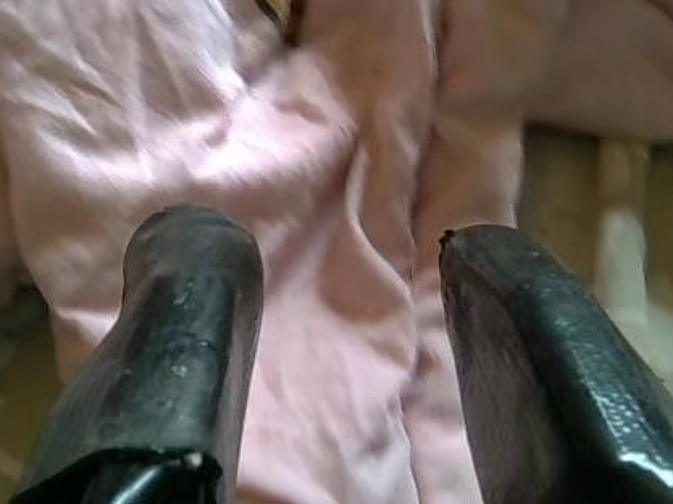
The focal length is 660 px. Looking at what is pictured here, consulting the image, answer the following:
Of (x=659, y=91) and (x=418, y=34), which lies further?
(x=659, y=91)

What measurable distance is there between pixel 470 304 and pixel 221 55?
16.1 centimetres

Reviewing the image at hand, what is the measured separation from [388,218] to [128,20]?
4.34 inches

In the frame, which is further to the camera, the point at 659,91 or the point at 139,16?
the point at 659,91

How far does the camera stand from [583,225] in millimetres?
266

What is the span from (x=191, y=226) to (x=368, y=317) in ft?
0.46

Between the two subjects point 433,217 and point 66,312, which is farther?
point 433,217

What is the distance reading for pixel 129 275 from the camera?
0.263 ft

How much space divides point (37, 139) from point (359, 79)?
0.11 metres

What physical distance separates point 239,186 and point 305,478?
92 millimetres

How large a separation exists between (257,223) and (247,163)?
2.0 cm

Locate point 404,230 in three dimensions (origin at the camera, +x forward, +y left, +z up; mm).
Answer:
(229, -23, 8)

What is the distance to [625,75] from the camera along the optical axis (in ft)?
0.83

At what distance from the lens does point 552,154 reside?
274mm

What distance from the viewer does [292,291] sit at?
0.22 metres

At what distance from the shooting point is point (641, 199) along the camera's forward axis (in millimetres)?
274

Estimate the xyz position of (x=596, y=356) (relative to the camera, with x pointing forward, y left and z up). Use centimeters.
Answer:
(6.3, -2.5, -1.0)

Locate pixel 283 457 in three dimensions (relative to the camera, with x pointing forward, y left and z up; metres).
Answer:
(0.191, 0.016, -0.060)

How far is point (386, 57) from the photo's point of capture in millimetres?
223

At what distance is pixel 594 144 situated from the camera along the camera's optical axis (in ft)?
0.91

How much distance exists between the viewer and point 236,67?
0.22 meters
